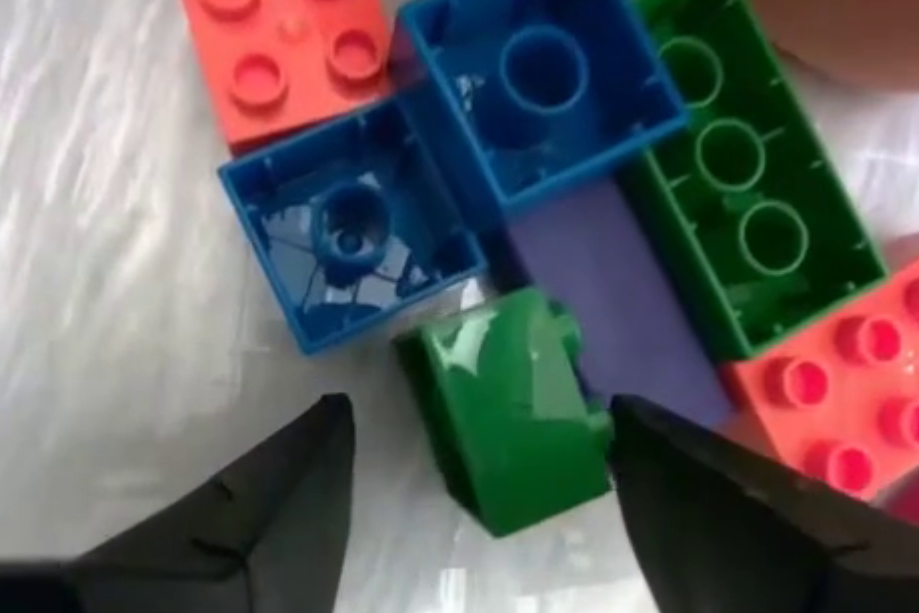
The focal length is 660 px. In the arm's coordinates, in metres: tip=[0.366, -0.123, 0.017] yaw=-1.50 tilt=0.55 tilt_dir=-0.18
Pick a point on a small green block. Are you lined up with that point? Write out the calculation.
Small green block: pixel (509, 417)
Where the gripper would land: (474, 432)
Offset right in the image ≈ 0.002 m
Offset up in the image ≈ 0.002 m
Image right, in the arm's axes = (cos(yaw), sin(yaw)) = (cos(-1.50), sin(-1.50)) = (0.071, -0.997)
Image up, in the arm's axes = (-sin(yaw), cos(yaw)) = (0.997, 0.071)
Move = offset right × image right + offset up × image up = 0.002 × (0.071, -0.997) + 0.002 × (0.997, 0.071) = (0.002, -0.002) m
Target = tip + move = (0.366, -0.123) + (0.002, -0.002) = (0.368, -0.125) m
Length of the move = √(0.002² + (-0.002)²) = 0.003 m
Lined up (within 0.02 m)? 0.003 < 0.02, so yes
